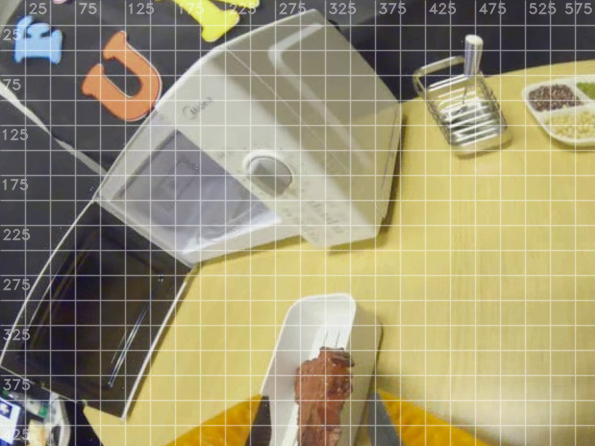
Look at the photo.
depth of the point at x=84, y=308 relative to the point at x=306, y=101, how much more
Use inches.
6.5 in
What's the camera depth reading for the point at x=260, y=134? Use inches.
9.1 in
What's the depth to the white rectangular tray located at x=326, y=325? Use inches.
9.6 in
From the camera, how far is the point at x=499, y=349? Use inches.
5.9 in
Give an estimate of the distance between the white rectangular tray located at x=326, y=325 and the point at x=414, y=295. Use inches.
3.0 in
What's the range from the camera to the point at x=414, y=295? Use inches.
9.0 in
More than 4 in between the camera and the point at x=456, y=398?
yes
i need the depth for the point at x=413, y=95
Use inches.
21.6 in
